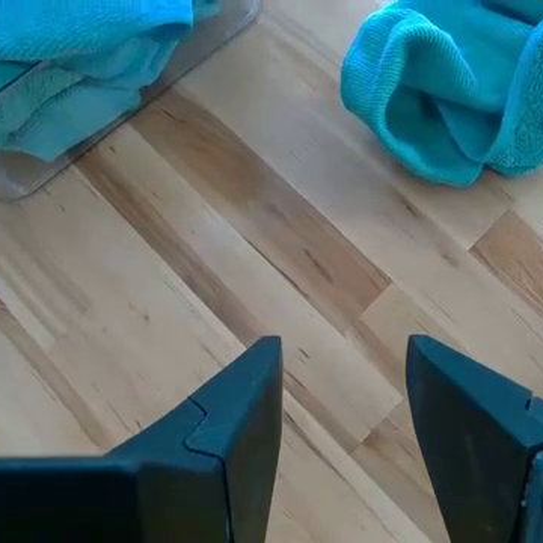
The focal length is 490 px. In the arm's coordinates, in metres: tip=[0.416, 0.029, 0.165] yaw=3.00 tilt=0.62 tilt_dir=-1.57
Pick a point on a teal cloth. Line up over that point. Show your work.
Teal cloth: at (492, 83)
Going straight down, the gripper lands at: (353, 380)
Gap right in the image ≈ 0.077 m
Gap up in the image ≈ 0.151 m
Image right, in the arm's axes = (cos(yaw), sin(yaw)) = (cos(3.00), sin(3.00)) = (-0.990, 0.141)
Image up, in the arm's axes = (-sin(yaw), cos(yaw)) = (-0.141, -0.990)
Move = gap right × image right + gap up × image up = 0.077 × (-0.990, 0.141) + 0.151 × (-0.141, -0.990) = (-0.098, -0.139) m
Target = tip + move = (0.416, 0.029) + (-0.098, -0.139) = (0.318, -0.110) m
Distance to move = √((-0.098)² + (-0.139)²) = 0.170 m
Lined up before moving (within 0.02 m)? 0.170 ≥ 0.02, so no
